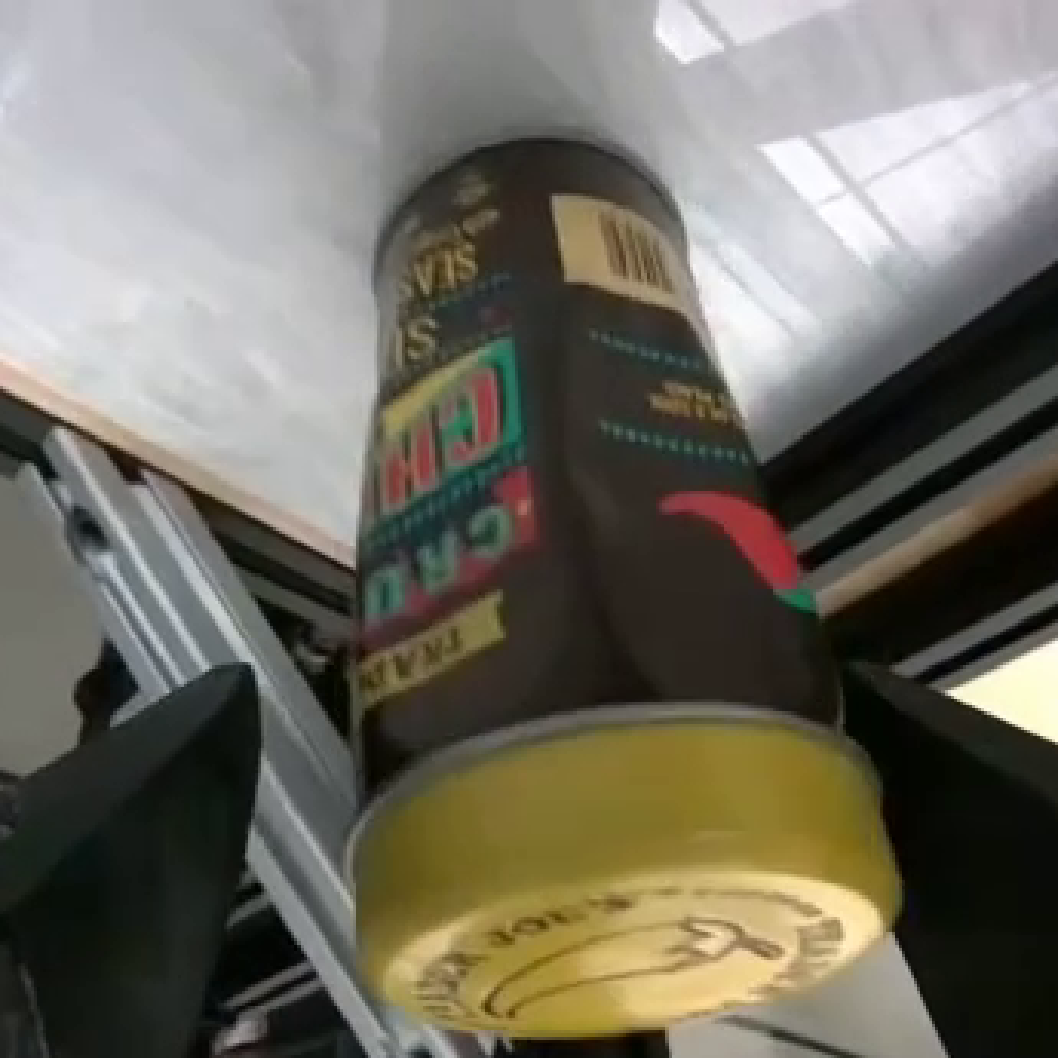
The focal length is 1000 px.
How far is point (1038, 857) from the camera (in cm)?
7.4
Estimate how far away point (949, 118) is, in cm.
14.9
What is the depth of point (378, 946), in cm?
8.5
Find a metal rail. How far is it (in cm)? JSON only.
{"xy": [157, 584], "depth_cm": 19.0}
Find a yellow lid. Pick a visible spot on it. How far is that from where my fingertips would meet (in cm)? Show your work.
Where the fingertips would meet: pixel (569, 722), depth: about 10.9 cm
Yellow lid: pixel (627, 844), depth: about 7.5 cm
Ahead = object depth - fingertip depth = 7.5 - 10.9 = -3.4 cm
Right of the fingertips: about 0.1 cm
Down from the fingertips: about 0.3 cm
Total distance = sqrt(ahead^2 + right^2 + down^2) = sqrt((-3.4)^2 + 0.1^2 + 0.3^2) = 3.4 cm
